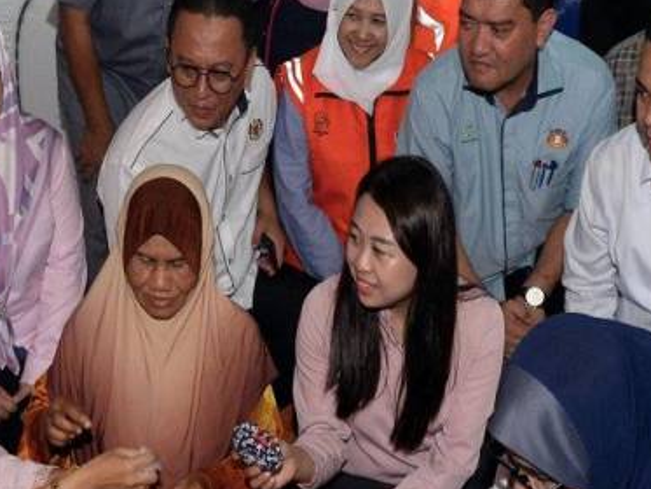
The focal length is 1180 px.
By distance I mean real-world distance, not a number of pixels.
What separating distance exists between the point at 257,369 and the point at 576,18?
6.15 ft

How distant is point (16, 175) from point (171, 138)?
42cm

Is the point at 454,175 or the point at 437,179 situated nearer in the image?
the point at 437,179

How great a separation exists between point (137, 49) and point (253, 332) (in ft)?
4.16

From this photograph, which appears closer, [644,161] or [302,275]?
[644,161]

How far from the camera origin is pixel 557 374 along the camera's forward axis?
5.72 ft

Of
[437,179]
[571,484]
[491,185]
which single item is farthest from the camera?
[491,185]

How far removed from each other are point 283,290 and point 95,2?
3.49ft

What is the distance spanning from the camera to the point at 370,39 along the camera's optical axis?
332cm

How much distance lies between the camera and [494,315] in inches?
107

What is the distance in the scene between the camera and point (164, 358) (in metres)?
2.75

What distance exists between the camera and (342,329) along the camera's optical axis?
8.92 ft

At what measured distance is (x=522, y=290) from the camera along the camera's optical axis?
125 inches

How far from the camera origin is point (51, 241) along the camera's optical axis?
3.21 metres

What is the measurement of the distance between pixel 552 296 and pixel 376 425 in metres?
0.80

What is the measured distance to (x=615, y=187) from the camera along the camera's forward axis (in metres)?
2.79

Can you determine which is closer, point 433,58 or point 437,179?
point 437,179

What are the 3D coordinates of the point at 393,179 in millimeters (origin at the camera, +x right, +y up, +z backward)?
(148, 142, -2587)

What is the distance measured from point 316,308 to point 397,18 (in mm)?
1030

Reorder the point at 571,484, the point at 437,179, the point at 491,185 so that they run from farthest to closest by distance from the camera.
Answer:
the point at 491,185 → the point at 437,179 → the point at 571,484

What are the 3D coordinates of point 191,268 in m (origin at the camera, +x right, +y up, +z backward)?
(-0.31, -0.05, -2.70)

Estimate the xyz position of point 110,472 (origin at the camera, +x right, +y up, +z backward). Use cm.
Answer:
(-42, -45, -232)

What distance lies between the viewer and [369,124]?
341cm
